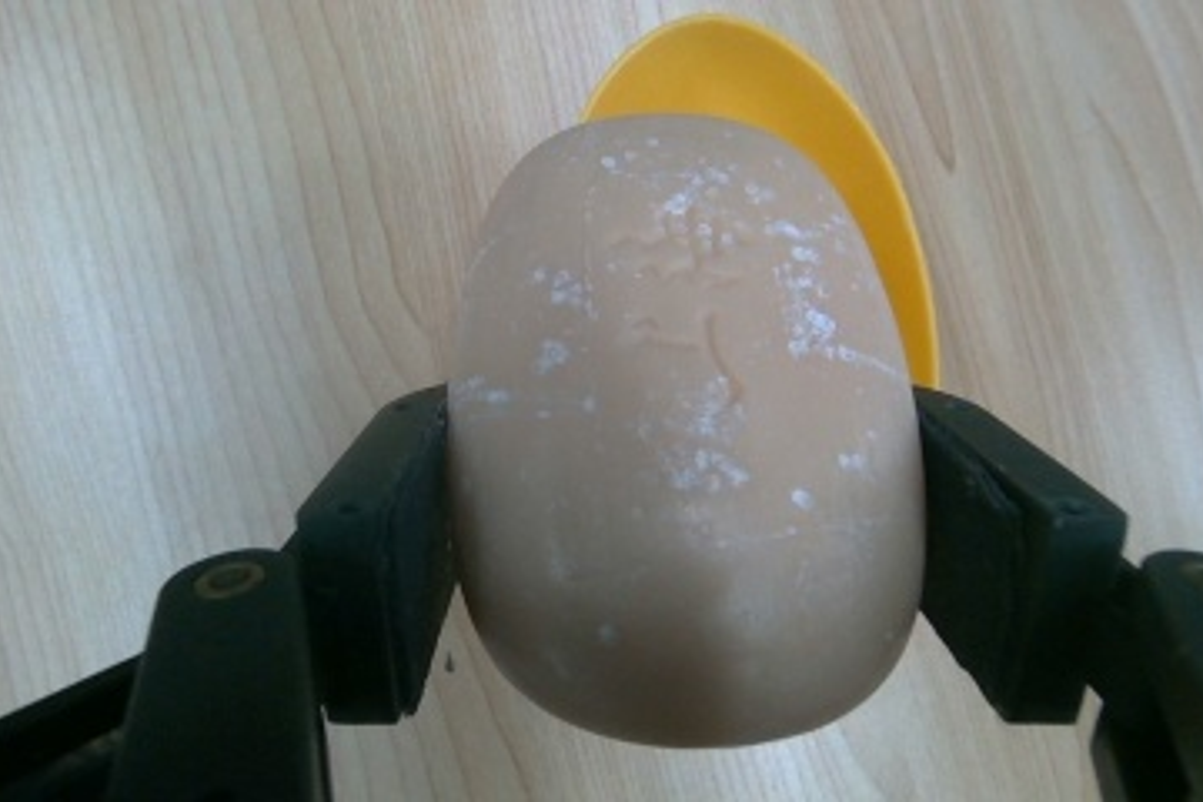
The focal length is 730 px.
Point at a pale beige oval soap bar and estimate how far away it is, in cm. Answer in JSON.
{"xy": [690, 469], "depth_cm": 7.1}
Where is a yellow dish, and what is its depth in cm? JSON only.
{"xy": [713, 68], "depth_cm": 15.1}
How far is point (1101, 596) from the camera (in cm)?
6.8
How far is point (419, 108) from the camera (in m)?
0.195
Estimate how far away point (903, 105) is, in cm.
20.4
